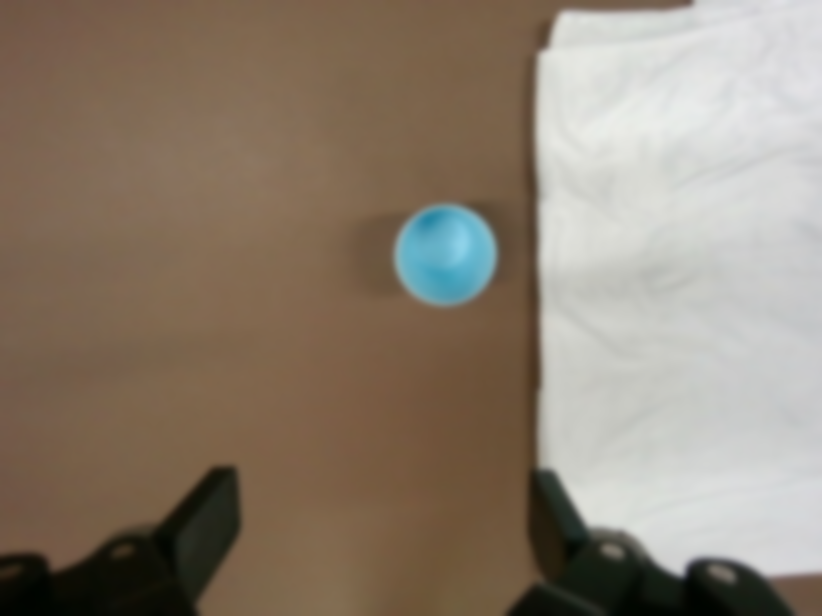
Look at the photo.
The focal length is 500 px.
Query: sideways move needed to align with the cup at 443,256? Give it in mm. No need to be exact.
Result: 36 right
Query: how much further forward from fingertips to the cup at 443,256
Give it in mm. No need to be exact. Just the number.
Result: 300
